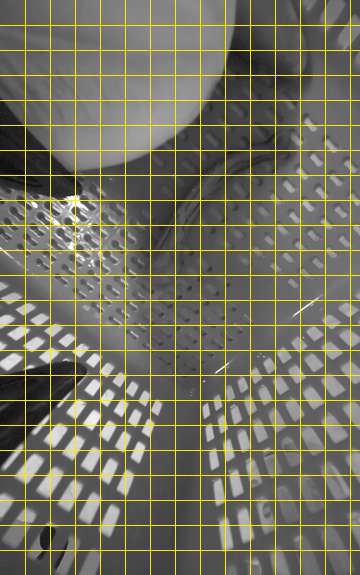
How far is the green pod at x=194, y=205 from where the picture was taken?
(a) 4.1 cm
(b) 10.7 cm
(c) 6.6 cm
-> b
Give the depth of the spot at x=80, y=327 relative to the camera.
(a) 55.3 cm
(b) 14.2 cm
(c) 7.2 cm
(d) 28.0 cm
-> b
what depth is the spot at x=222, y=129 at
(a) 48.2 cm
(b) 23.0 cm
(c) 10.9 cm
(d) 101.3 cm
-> c
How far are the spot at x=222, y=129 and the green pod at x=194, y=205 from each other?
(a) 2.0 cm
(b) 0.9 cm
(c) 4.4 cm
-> c
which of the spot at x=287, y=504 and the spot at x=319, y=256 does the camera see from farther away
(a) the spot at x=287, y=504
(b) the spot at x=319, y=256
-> b
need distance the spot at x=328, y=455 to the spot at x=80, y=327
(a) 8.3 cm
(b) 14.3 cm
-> b
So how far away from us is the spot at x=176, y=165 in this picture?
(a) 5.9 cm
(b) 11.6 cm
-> b
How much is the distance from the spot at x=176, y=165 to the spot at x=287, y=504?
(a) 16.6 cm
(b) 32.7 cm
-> a
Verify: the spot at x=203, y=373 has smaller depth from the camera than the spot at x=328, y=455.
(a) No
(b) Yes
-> a
